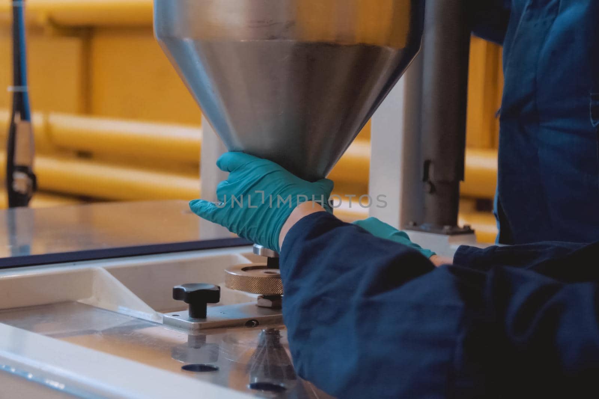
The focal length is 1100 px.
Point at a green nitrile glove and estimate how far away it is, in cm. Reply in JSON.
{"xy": [259, 198], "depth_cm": 128.5}
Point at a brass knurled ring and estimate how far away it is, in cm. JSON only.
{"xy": [254, 279], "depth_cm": 140.8}
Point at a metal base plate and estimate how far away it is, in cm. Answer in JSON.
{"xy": [224, 318], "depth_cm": 140.1}
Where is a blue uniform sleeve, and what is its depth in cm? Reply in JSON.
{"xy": [513, 254], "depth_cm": 127.6}
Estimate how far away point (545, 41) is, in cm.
161.9
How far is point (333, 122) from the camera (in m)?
1.308
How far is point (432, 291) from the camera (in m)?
1.098
